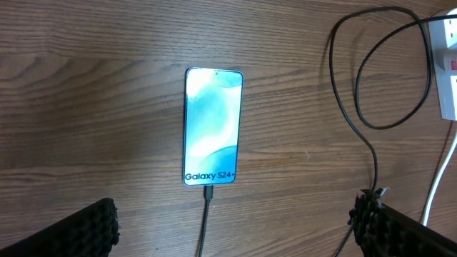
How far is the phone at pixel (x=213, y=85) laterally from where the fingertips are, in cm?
Close to 2.0cm to the left.
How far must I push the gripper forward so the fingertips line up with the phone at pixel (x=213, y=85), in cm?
Looks like 22.2cm.
